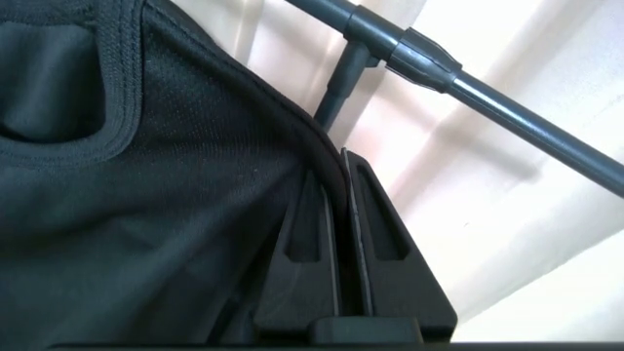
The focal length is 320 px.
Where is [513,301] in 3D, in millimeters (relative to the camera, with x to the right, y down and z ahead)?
(363, 228, 557)

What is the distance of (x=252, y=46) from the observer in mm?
491

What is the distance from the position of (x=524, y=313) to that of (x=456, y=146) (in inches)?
13.71

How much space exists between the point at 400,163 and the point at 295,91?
21.2cm

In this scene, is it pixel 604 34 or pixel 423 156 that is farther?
pixel 423 156

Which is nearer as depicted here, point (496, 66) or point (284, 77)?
point (496, 66)

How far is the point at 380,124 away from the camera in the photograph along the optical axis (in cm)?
50.1

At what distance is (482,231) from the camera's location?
0.52 meters

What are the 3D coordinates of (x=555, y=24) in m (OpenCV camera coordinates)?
(0.257, -0.157, 0.328)

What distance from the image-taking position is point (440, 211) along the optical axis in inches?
21.28

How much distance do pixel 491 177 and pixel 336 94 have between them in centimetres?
33.1

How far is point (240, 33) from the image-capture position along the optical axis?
0.49 metres

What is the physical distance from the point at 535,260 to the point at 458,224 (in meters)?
0.13

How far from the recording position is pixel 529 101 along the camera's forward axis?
387 mm

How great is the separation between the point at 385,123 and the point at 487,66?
0.16 m

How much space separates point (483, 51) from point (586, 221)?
11.67 inches

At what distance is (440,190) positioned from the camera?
0.52 metres

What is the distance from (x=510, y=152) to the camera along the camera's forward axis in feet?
1.44

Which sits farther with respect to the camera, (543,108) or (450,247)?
(450,247)

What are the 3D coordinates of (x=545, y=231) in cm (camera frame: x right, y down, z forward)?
(35.8, 8.7, 47.4)

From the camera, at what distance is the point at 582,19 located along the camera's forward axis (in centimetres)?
31.8
